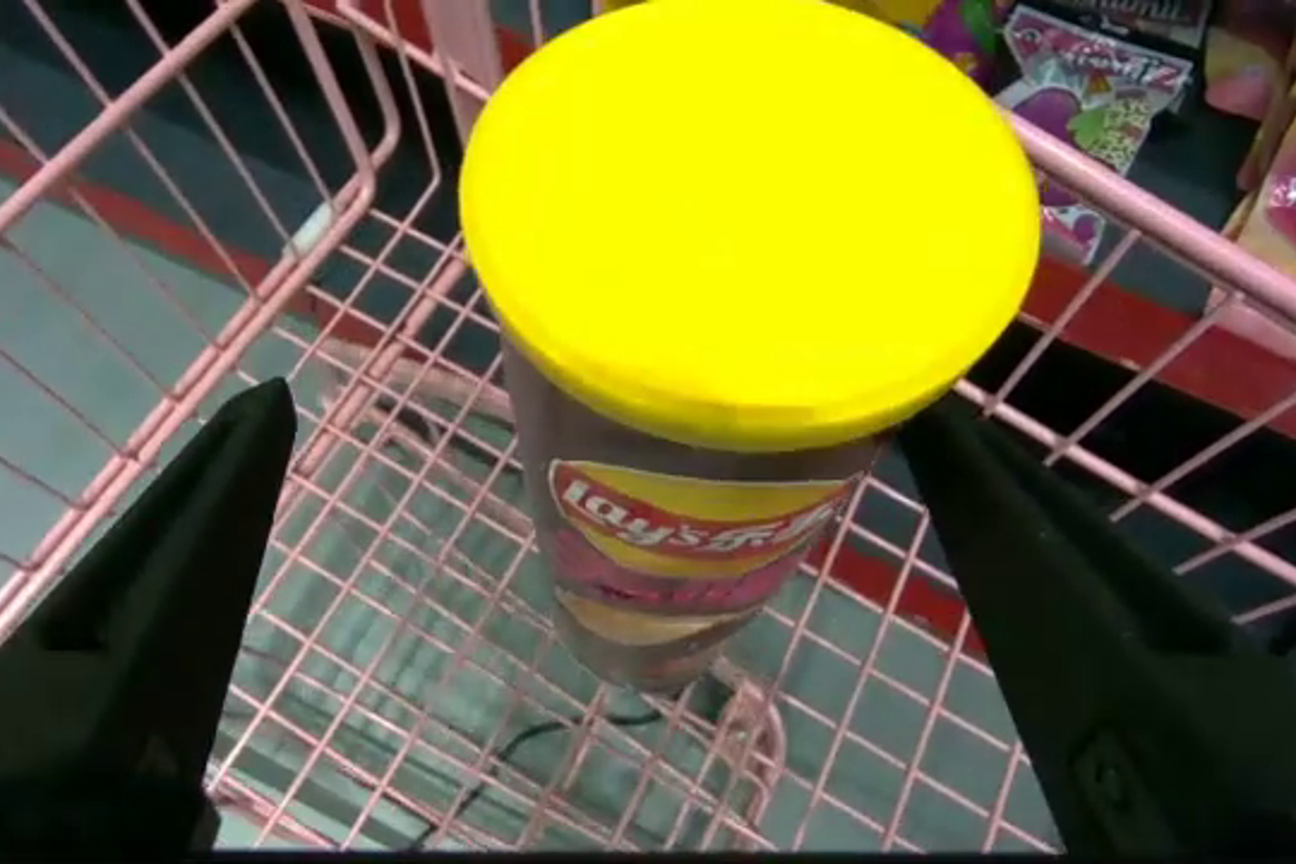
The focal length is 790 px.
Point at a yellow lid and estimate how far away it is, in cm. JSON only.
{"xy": [750, 217], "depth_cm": 9.3}
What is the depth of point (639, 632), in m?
0.188
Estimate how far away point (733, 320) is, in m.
0.089
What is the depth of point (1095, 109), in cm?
44.6
